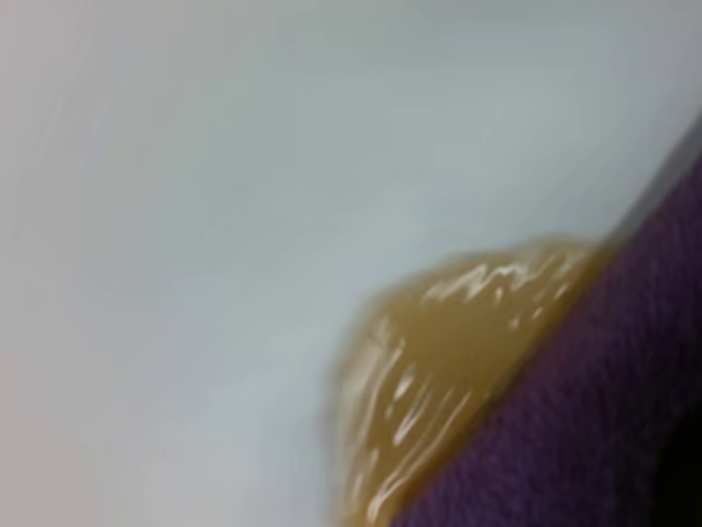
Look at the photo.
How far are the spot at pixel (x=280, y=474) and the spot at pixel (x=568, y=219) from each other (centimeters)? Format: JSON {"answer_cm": 5.9}
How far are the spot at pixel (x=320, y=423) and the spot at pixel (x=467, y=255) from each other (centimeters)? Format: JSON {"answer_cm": 3.4}
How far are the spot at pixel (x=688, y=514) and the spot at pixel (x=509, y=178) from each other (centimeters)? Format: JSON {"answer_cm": 4.7}
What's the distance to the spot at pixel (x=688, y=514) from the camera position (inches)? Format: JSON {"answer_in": 3.8}
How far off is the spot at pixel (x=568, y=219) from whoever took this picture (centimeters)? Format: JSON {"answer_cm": 11.7}
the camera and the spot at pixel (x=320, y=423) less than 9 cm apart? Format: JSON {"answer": false}
